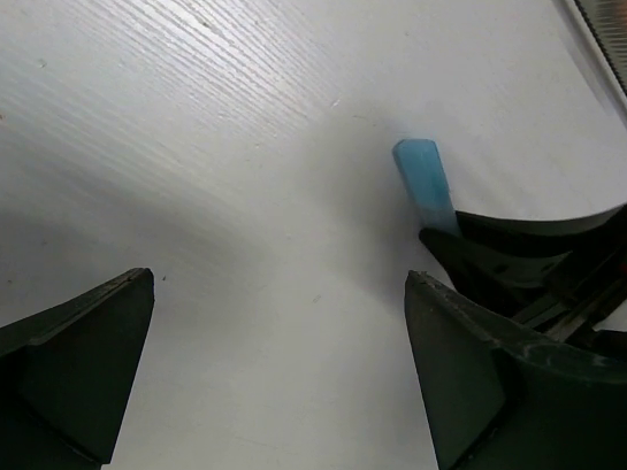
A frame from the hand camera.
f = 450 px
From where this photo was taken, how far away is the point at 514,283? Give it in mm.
Around 225 mm.

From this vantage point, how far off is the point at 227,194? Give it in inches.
Around 9.6 in.

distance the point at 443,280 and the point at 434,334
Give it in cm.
Around 22.3 cm.

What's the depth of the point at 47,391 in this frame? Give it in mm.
Around 86 mm.

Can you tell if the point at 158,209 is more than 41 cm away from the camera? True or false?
False.

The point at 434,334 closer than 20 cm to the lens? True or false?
True.

